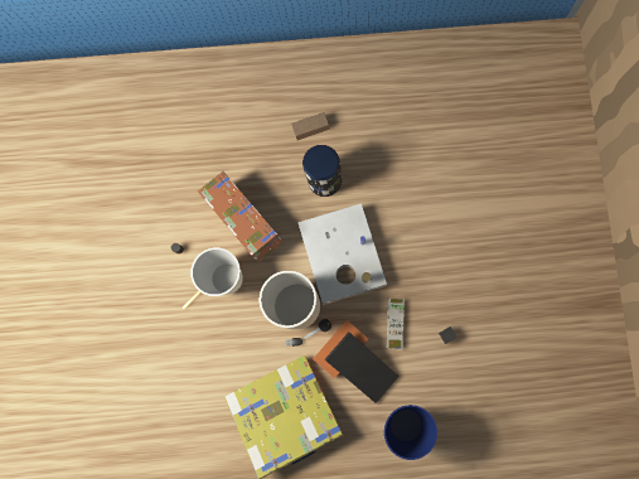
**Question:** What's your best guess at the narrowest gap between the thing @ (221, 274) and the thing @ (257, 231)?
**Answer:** 2.5 cm.

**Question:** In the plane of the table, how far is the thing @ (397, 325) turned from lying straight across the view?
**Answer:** 87°.

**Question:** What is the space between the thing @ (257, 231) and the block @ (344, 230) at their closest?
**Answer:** 3.9 cm.

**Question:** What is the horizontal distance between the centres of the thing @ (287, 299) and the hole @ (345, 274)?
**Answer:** 10.8 cm.

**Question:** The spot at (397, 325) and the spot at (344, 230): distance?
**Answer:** 20.4 cm.

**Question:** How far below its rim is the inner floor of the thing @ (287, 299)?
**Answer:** 14.5 cm.

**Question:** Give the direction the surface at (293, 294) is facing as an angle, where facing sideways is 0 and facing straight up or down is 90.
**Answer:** 89°.

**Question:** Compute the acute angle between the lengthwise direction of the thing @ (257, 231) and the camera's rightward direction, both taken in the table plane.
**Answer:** 50°.

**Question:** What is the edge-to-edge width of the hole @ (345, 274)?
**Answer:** 3.7 cm.

